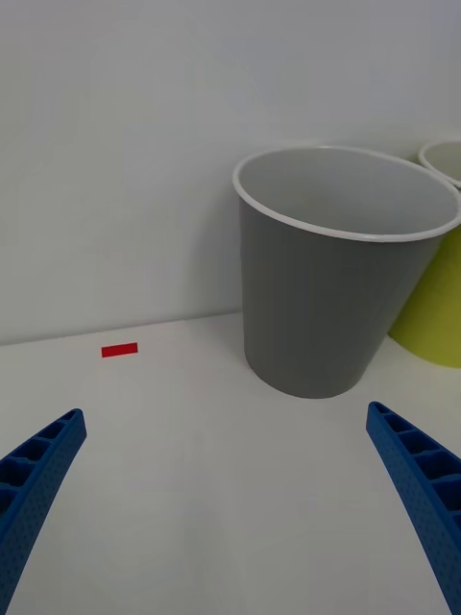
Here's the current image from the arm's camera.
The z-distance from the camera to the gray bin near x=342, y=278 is 31.7 cm.
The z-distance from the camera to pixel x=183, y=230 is 46.5 cm.
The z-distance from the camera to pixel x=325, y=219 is 47.1 cm.
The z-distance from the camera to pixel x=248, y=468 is 37.8 cm.
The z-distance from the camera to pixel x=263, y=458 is 38.7 cm.
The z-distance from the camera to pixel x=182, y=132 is 39.2 cm.
